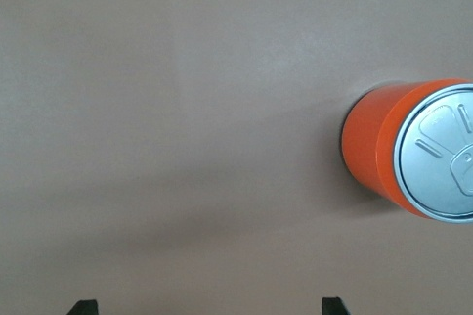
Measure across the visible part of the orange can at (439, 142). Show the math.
Real span: about 16.7 cm
Endpoints: (421, 216), (455, 78)
Apparent span = sqrt((455 - 421)^2 + (216 - 78)^2) = 142 px
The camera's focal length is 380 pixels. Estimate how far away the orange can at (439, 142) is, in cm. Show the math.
Depth = focal length * real span / apparent span = 380 * 16.7 / 142 = 44.7 cm
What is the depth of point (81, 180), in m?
0.658
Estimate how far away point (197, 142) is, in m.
0.646
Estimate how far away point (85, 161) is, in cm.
65.3
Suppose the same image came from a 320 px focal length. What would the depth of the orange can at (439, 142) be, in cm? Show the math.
Depth = focal length * real span / apparent span = 320 * 16.7 / 142 = 37.6 cm
